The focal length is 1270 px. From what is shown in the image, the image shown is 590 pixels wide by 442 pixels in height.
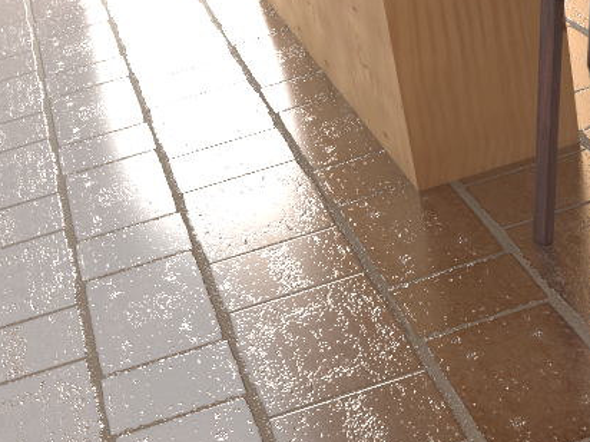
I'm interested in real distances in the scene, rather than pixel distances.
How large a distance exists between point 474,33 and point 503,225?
0.58m

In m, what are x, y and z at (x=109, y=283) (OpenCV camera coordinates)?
(-0.56, 0.19, 3.85)

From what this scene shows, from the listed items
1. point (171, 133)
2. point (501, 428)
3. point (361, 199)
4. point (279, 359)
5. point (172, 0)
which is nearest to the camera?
point (501, 428)

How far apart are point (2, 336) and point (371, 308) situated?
3.62 ft

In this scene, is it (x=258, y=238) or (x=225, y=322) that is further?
(x=258, y=238)

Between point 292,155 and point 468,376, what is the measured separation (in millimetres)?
1466

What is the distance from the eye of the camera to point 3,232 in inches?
169

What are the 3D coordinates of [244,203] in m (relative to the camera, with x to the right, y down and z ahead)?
(-0.17, -0.06, 4.12)

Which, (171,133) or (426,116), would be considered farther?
(171,133)

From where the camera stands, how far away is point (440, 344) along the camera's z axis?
3.24 m

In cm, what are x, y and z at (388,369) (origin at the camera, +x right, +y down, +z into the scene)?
(23, 37, 319)

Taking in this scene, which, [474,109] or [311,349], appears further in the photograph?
[474,109]

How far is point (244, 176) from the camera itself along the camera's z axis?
429cm

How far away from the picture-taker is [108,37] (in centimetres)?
584

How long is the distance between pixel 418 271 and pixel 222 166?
1081 mm

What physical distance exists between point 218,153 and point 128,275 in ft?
2.56

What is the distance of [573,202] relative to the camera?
3704 millimetres

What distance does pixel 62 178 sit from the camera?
15.1 feet

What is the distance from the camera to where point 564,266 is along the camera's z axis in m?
3.43

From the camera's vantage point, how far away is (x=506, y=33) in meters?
3.79

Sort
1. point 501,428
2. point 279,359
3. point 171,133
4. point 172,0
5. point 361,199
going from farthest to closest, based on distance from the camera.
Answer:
point 172,0 → point 171,133 → point 361,199 → point 279,359 → point 501,428

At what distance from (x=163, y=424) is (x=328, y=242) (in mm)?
871

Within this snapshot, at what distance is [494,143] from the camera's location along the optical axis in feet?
12.9
